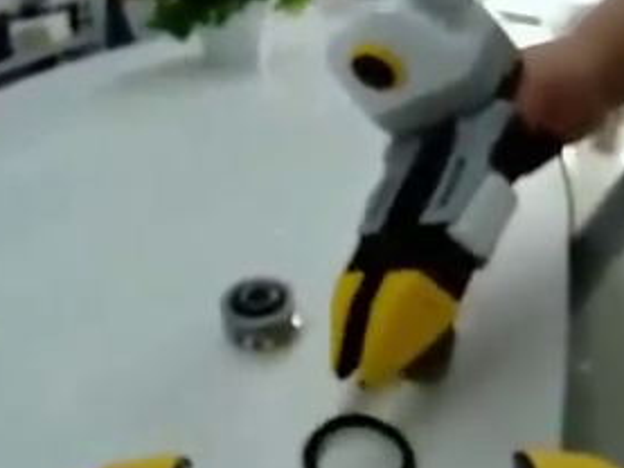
Operator: Along the viewing direction, how far away is the spot at pixel (77, 194)?
A) 895 mm
B) 419 mm
Robot: B
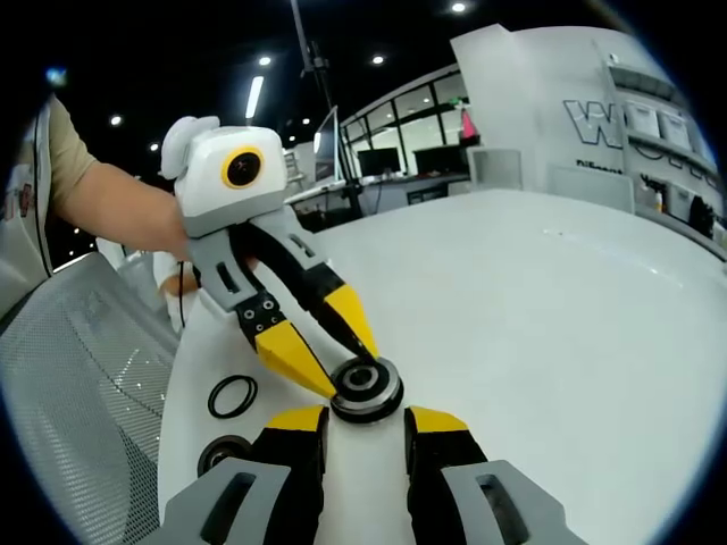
Operator: Along the viewing direction, how far away is the spot at pixel (203, 168)?
A) 97 mm
B) 144 mm
Robot: A
